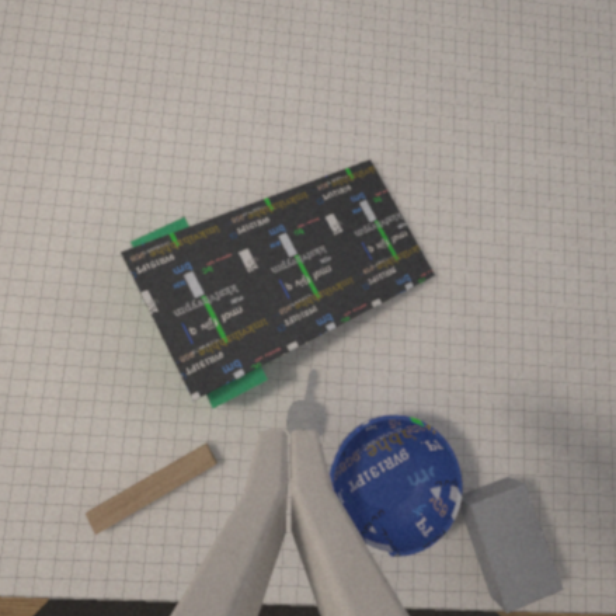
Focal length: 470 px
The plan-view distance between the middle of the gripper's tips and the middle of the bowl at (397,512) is 10 cm.
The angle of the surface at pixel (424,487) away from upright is 49°.
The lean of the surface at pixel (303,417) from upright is 90°.
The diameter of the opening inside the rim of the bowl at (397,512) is 8 cm.
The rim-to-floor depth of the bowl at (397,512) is 3 cm.
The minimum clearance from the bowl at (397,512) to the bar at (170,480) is 8 cm.
